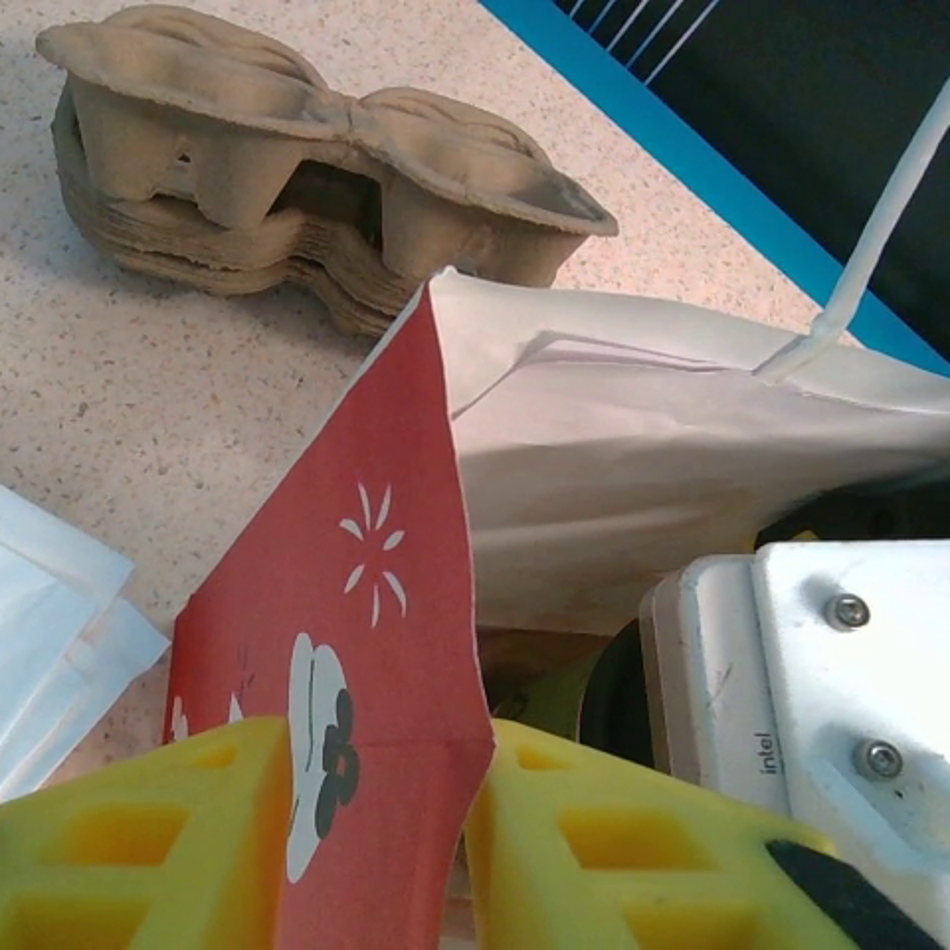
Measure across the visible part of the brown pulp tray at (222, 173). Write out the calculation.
Physical size ≈ 19.5 cm
Edge pixels: (60, 104), (557, 270)
Size in the image = √((557 - 60)² + (270 - 104)²) = 524 px
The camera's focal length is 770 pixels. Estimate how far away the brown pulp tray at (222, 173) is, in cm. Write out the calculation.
Distance from the camera = focal length × physical size / size in the image = 770 × 19.5 / 524 = 28.7 cm
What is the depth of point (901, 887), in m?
0.093
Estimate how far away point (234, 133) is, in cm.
24.9
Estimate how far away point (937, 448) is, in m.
0.143
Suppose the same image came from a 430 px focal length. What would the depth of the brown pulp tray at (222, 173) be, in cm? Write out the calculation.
Distance from the camera = focal length × physical size / size in the image = 430 × 19.5 / 524 = 16.0 cm
